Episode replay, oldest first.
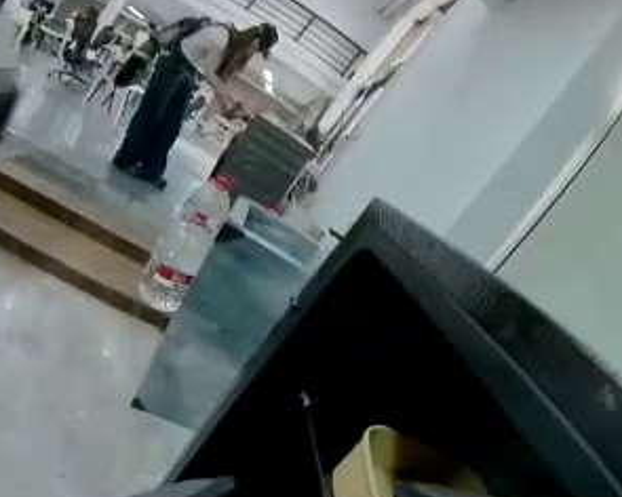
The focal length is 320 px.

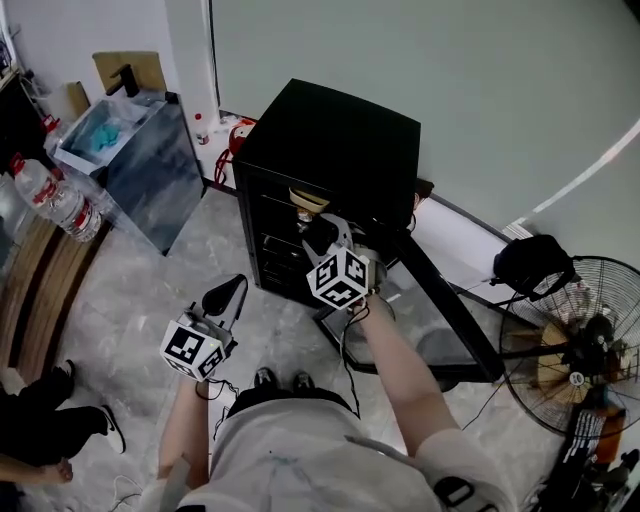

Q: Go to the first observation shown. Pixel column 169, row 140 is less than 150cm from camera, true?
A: nope
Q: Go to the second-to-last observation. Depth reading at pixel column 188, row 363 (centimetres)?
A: ~100.0cm
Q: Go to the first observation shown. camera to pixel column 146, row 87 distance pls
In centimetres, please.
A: ~214.6cm
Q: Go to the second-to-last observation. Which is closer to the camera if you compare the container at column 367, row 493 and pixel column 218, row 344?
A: the container at column 367, row 493
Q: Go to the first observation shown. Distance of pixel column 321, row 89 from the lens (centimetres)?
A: ~568.0cm
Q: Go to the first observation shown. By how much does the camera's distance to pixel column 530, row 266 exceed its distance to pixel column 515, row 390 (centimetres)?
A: ~75.9cm
